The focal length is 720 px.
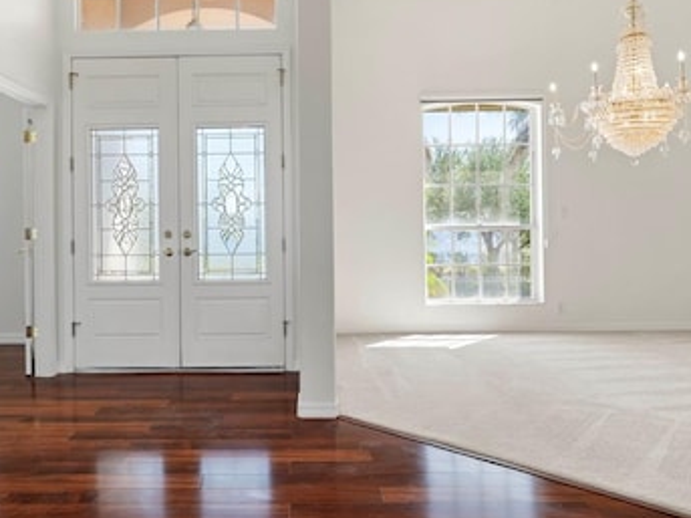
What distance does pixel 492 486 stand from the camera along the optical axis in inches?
130

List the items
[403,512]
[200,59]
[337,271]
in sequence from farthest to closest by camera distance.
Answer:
[337,271] > [200,59] > [403,512]

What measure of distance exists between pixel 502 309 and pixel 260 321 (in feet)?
9.53

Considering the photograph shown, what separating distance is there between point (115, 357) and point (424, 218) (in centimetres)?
340

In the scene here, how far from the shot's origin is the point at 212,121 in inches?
216

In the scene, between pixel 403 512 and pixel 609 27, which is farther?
pixel 609 27

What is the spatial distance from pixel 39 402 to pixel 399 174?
4.12 m

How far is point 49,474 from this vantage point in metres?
3.36

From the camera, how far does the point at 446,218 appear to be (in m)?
7.56

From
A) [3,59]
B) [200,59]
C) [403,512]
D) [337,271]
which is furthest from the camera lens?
[337,271]

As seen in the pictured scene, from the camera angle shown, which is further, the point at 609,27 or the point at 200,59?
the point at 609,27

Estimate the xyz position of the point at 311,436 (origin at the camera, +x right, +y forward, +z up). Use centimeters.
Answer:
(-20, 400, -96)

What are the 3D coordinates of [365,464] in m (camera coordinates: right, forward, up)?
(0.09, 3.56, -0.99)

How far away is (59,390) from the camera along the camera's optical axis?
5.03 meters

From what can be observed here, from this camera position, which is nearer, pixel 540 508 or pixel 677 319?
pixel 540 508

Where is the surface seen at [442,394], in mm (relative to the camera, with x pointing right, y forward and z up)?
(631, 4911, -889)

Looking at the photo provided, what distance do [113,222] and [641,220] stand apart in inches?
205

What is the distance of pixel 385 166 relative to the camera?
24.0ft

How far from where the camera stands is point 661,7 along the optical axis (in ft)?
24.4

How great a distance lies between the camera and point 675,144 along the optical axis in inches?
296

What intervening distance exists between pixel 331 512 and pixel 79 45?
13.7 feet

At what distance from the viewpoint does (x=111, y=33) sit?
5440 mm

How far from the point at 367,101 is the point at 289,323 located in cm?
276
